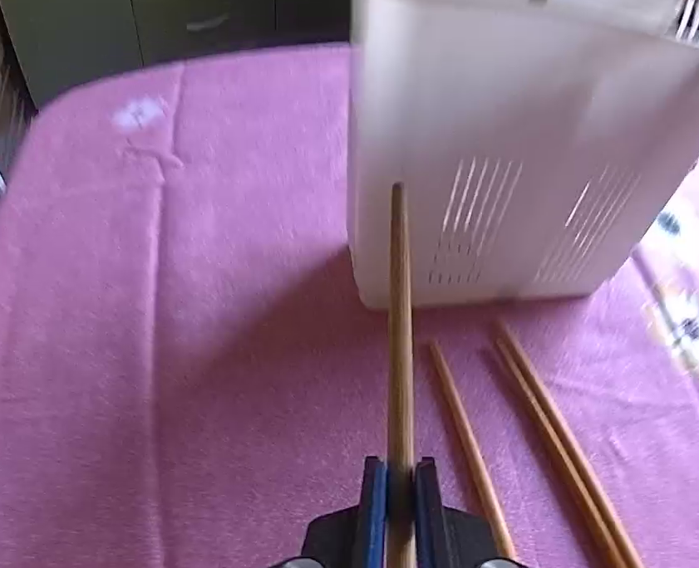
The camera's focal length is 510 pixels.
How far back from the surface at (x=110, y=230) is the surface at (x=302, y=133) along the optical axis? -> Close to 5.1 cm.
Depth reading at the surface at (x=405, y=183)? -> Looks like 17.3 cm.
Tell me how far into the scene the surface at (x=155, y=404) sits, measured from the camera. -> Roughly 21.4 cm.
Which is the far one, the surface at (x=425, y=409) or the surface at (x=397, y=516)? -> I'd go with the surface at (x=425, y=409).
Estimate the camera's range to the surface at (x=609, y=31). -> Roughly 12.2 cm.
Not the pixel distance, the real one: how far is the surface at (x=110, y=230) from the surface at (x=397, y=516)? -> Around 23.8 cm.
